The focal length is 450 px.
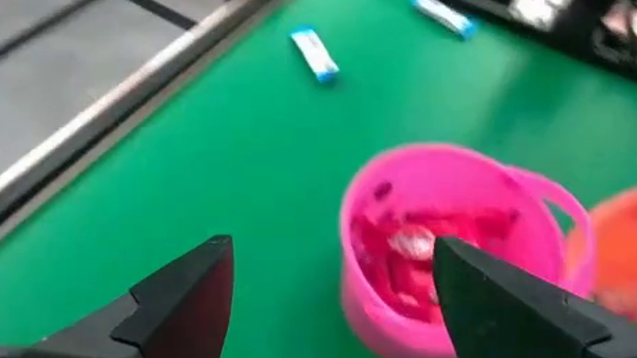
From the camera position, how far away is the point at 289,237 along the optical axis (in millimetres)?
405

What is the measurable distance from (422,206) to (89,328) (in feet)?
1.059

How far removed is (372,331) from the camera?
328 millimetres

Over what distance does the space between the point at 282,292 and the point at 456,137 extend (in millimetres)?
261

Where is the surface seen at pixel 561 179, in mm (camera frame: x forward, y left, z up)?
(481, -256, 0)

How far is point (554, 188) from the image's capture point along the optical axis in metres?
0.300

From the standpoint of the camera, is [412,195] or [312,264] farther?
[312,264]

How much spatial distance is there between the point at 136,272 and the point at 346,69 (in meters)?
0.330

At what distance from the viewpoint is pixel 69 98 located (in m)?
1.577

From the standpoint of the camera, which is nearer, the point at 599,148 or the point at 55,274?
the point at 55,274

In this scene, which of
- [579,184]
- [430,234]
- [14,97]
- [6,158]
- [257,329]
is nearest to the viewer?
[430,234]

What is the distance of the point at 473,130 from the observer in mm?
507

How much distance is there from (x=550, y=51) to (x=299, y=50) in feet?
1.106

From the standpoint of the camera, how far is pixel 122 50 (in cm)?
175.0

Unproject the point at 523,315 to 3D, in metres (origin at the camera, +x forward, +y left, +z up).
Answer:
(0.073, -0.033, -0.022)

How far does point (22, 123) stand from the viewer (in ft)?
4.894

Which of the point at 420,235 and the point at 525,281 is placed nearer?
the point at 525,281

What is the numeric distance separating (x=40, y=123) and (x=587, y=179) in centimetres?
161.6

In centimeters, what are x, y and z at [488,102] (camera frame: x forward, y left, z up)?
(53.5, -19.9, 8.9)

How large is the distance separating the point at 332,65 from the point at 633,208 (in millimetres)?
332

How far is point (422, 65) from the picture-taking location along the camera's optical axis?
561 millimetres

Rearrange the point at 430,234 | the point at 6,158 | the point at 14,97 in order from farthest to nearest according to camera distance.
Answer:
1. the point at 14,97
2. the point at 6,158
3. the point at 430,234

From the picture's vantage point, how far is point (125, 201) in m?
0.405
